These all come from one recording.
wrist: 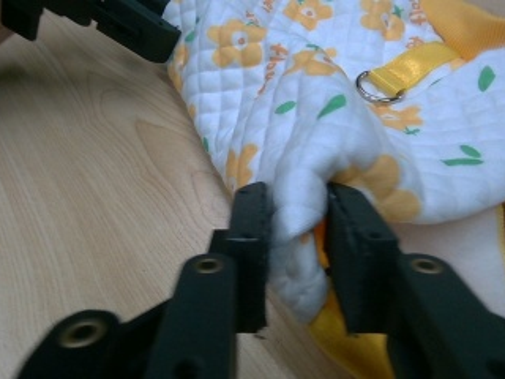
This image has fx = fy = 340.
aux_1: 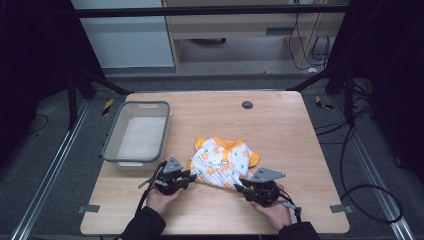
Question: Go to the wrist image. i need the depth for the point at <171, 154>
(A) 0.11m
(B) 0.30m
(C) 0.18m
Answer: C

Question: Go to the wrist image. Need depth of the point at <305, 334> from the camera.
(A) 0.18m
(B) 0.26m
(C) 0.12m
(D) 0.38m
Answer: C

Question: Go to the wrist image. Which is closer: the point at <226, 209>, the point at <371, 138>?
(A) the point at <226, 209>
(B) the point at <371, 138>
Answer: B

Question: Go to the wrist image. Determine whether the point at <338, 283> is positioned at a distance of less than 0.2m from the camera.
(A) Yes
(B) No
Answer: A

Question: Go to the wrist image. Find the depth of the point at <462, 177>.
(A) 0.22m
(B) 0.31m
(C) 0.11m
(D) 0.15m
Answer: C

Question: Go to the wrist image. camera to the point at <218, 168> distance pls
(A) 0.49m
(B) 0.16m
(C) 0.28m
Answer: B

